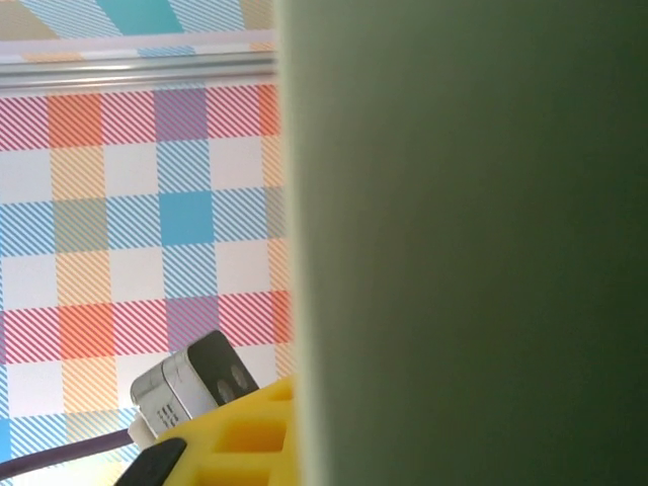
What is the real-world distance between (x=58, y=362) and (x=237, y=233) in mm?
361

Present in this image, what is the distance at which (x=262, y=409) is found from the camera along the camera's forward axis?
0.235ft

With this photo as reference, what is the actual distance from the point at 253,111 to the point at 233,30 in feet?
0.419

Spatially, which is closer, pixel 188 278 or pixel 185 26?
pixel 185 26

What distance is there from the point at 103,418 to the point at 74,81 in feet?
1.801

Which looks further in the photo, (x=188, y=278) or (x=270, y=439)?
(x=188, y=278)

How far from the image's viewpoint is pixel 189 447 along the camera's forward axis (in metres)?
0.060

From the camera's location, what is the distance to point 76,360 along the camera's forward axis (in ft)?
2.118

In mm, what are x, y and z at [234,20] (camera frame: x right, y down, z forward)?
(-118, -311, 549)

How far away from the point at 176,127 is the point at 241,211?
177mm

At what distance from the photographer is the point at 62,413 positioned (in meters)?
0.644

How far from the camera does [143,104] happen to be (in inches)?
25.87

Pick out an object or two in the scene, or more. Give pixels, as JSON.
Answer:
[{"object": "card panel", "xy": [466, 243]}]

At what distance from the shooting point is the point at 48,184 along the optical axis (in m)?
0.647

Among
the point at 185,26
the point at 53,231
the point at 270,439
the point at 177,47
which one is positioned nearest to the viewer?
the point at 270,439

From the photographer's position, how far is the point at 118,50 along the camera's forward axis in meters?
0.609

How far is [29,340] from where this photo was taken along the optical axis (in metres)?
0.643

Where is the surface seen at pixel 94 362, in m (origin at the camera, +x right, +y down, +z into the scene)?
(-0.368, 0.194, 0.646)
